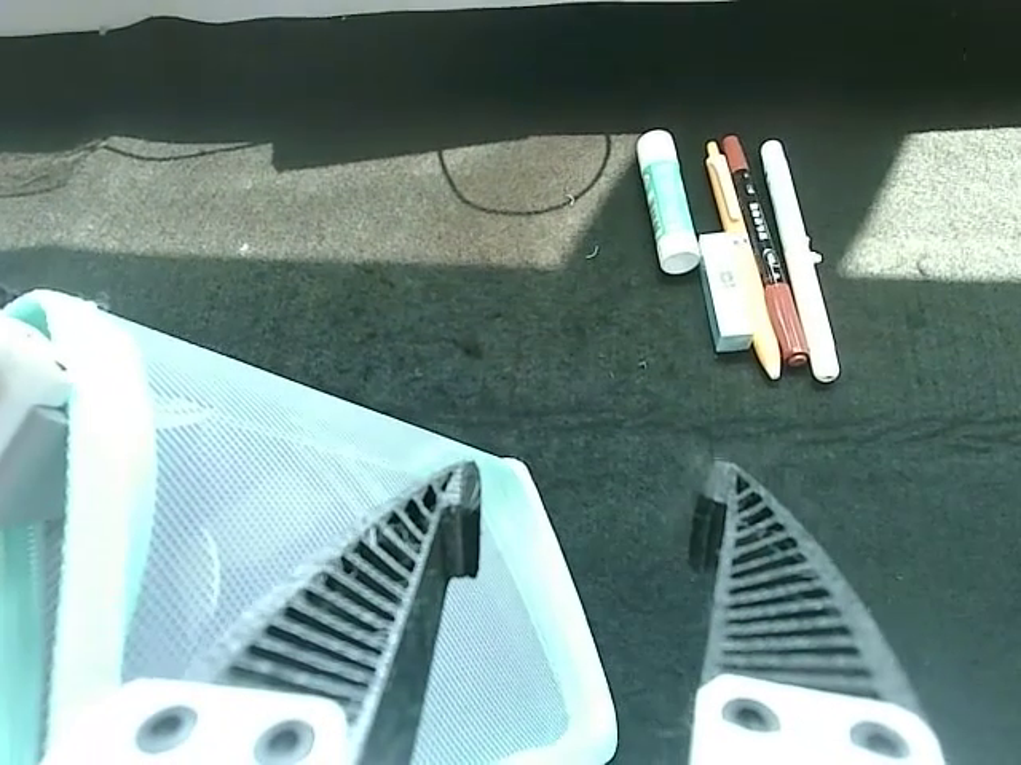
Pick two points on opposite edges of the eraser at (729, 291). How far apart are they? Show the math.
Physical size ≈ 1.9 cm
Opposite edges: (704, 293), (744, 290)
Apparent size = √((744 − 704)² + (293 − 290)²) = 40 px
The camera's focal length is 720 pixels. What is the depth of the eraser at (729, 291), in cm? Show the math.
Distance = focal length × physical size / apparent size = 720 × 1.9 / 40 = 34.2 cm
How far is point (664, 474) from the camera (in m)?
0.325
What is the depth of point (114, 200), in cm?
45.1
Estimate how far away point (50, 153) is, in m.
0.478
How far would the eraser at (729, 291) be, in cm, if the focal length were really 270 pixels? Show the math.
Distance = focal length × physical size / apparent size = 270 × 1.9 / 40 = 12.8 cm
